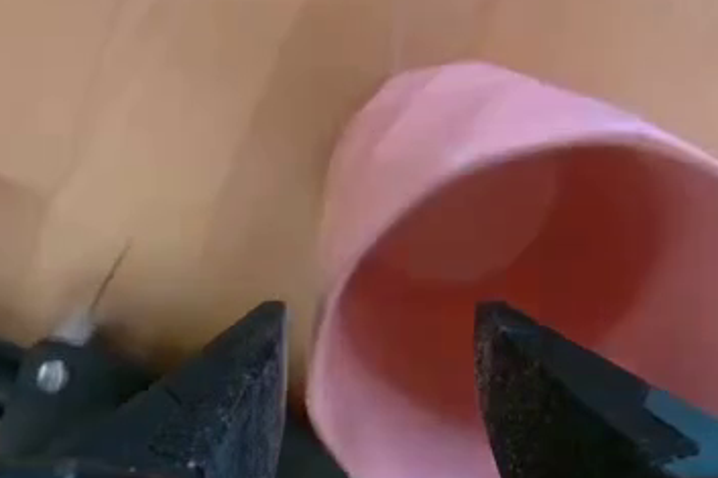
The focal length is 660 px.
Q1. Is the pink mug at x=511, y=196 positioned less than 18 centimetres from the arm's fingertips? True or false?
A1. true

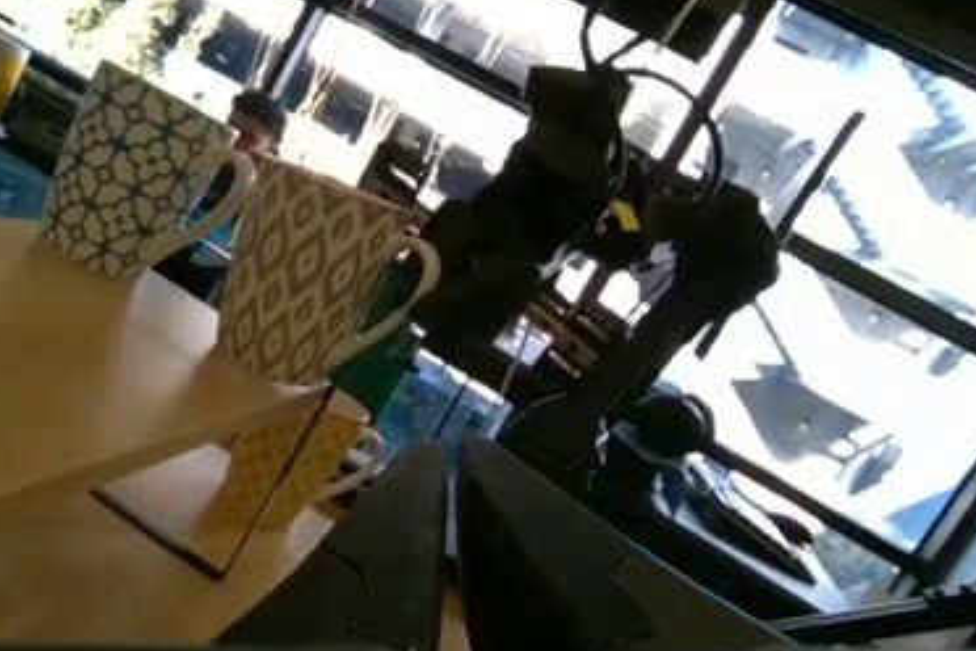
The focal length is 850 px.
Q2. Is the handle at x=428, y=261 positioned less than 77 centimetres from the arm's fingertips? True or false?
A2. true

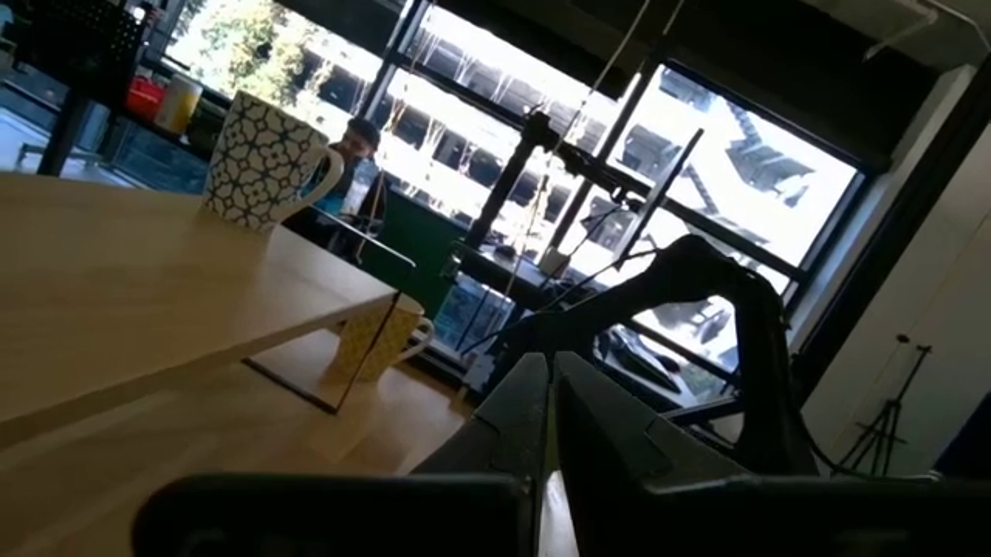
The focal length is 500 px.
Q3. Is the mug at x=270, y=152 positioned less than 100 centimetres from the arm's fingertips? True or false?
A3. true

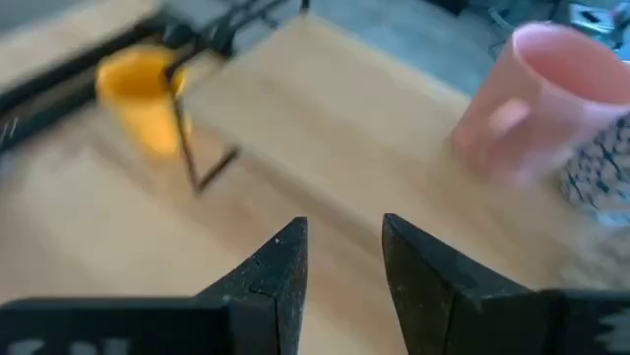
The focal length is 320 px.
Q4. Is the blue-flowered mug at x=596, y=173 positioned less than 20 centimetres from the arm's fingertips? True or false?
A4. false

